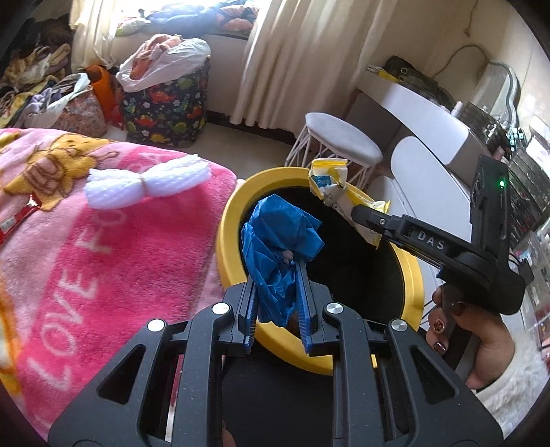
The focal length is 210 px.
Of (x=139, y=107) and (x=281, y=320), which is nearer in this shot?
(x=281, y=320)

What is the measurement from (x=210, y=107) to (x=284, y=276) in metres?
1.425

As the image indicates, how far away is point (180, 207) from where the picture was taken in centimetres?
22.6

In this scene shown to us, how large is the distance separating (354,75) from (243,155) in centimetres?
84.0

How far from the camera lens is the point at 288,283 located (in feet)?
0.330

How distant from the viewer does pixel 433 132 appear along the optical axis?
1.614 feet

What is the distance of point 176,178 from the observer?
0.691 feet

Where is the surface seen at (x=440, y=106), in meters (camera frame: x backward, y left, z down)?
(-0.661, -0.784, -0.535)

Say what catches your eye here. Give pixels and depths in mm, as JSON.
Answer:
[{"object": "crumpled blue bag", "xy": [278, 248], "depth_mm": 113}, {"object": "yellow bin", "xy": [234, 220], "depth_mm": 202}]

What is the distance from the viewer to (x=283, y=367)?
0.152 metres

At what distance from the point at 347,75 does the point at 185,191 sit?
3.967ft

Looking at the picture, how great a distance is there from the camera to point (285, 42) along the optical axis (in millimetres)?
839

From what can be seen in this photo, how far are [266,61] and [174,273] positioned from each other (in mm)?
1170

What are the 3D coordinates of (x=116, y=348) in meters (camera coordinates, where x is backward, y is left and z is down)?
(-0.107, 0.124, 0.101)

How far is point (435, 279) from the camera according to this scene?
0.406 metres

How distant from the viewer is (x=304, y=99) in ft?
3.748

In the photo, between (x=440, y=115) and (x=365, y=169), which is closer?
(x=440, y=115)

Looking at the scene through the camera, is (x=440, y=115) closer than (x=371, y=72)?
Yes
